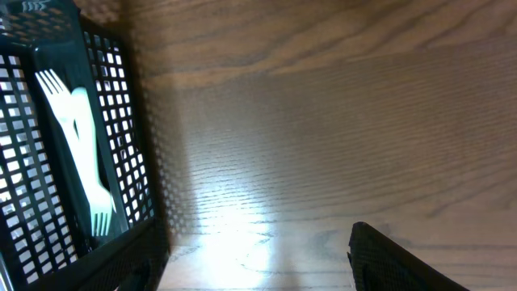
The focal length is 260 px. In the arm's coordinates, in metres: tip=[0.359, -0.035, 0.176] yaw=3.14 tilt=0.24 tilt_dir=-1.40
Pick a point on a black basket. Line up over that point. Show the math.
Black basket: at (52, 40)
Spot straight below the gripper: (264, 144)
Offset right in the picture ≈ -0.214 m
Offset up in the picture ≈ 0.105 m
Picture right, in the arm's axes = (cos(yaw), sin(yaw)) = (cos(3.14), sin(3.14)) = (-1.000, 0.002)
Picture up, in the arm's axes = (-sin(yaw), cos(yaw)) = (-0.002, -1.000)
Move = offset right · picture right + offset up · picture up = -0.214 · (-1.000, 0.002) + 0.105 · (-0.002, -1.000) = (0.214, -0.105) m
New position = tip + move = (0.359, -0.035) + (0.214, -0.105) = (0.573, -0.140) m
Length of the move = √(0.214² + (-0.105)²) = 0.238 m
Lined up before the move (within 0.02 m)? 0.238 ≥ 0.02, so no
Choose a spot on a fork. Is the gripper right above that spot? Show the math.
Fork: at (69, 104)
Spot straight below the gripper: (264, 144)
Offset right in the picture ≈ -0.208 m
Offset up in the picture ≈ 0.042 m
Picture right, in the arm's axes = (cos(yaw), sin(yaw)) = (cos(3.14), sin(3.14)) = (-1.000, 0.002)
Picture up, in the arm's axes = (-sin(yaw), cos(yaw)) = (-0.002, -1.000)
Move = offset right · picture right + offset up · picture up = -0.208 · (-1.000, 0.002) + 0.042 · (-0.002, -1.000) = (0.208, -0.042) m
New position = tip + move = (0.359, -0.035) + (0.208, -0.042) = (0.567, -0.077) m
Length of the move = √(0.208² + (-0.042)²) = 0.212 m
Lined up (within 0.02 m)? 0.212 ≥ 0.02, so no
